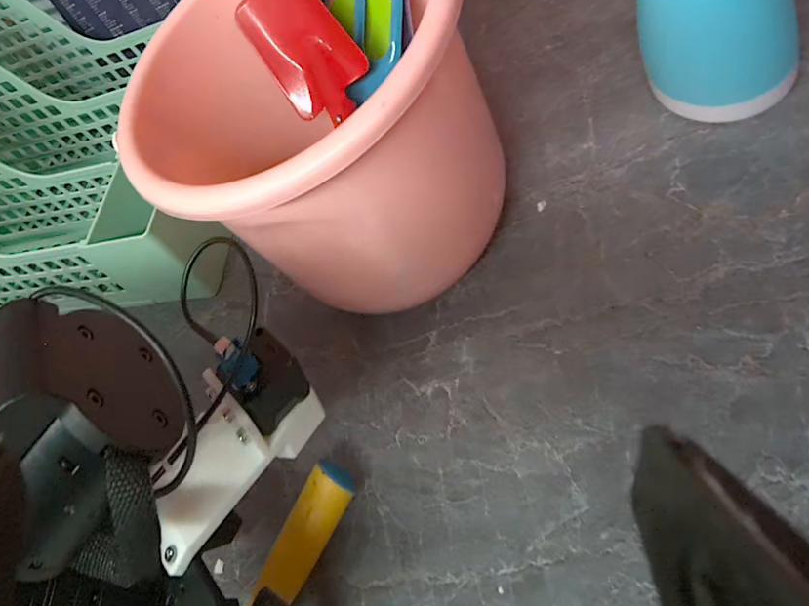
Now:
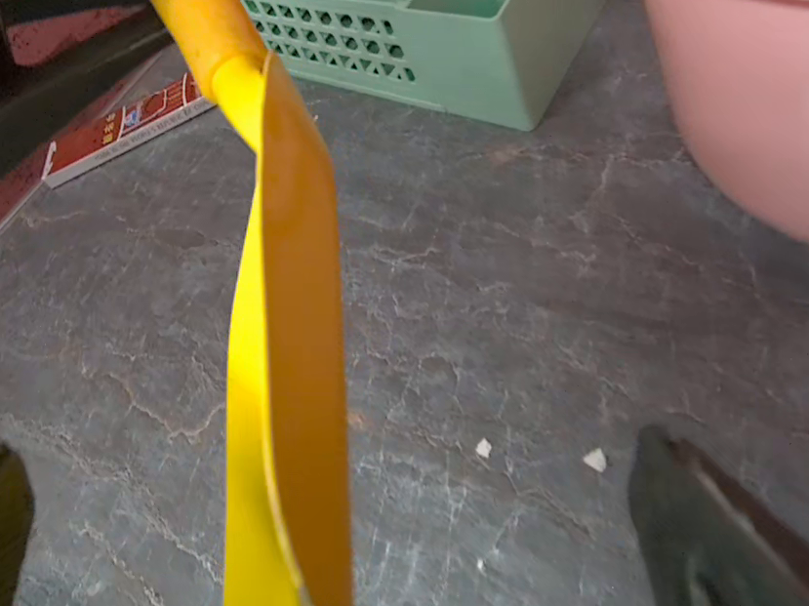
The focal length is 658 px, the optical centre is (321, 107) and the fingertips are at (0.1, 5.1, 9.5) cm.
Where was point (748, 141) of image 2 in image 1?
[311, 274]
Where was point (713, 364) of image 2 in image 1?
[342, 421]
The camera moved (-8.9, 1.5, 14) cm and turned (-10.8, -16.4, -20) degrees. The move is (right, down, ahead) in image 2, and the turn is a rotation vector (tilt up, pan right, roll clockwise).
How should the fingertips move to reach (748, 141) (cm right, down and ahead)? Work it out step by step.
In image 1: (311, 274)
Lens distortion: small
Without the rotation = (311, 274) rotated by (10.8, 16.4, 20) degrees = (462, 170)
Disparity in x = 462 − 748 = -286 px
Pixels from centre = 462 − 321 = 141 px
Depth = (focal length × move right − pixels from centre × move ahead) ÷ disparity = (658 × (-8.9) − 141 × 14) ÷ (-286) = (-5856.2 − 1974) ÷ (-286) = -7830.2 ÷ (-286) = 27.4 cm
Right of the camera = (x − centre x) × depth ÷ focal length = (748 − 321) × 27.4 ÷ 658 = 17.8 cm
Down from the camera = (y − centre y) × depth ÷ focal length = (141 − 107) × 27.4 ÷ 658 = 1.4 cm
Offset = (right, down, depth) − fingertips = (17.8, 1.4, 27.4) − (0.1, 5.1, 9.5) = (17.7, -3.7, 17.9) cm
Is that point where the fingertips would close? no
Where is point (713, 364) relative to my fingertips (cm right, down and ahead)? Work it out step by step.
In image 1: (342, 421)
Lens distortion: small
Without the rotation = (342, 421) rotated by (10.8, 16.4, 20) degrees = (440, 308)
Disparity in x = 440 − 713 = -273 px
Pixels from centre = 440 − 321 = 119 px
Depth = (focal length × move right − pixels from centre × move ahead) ÷ disparity = (658 × (-8.9) − 119 × 14) ÷ (-273) = (-5856.2 − 1666) ÷ (-273) = -7522.2 ÷ (-273) = 27.6 cm
Right of the camera ≈ 16.5 cm
Down from the camera ≈ 10.1 cm
Offset = (right, down, depth) − fingertips = (16.5, 10.1, 27.6) − (0.1, 5.1, 9.5) = (16.4, 5.0, 18.1) cm
Is that point where the fingertips would close? no
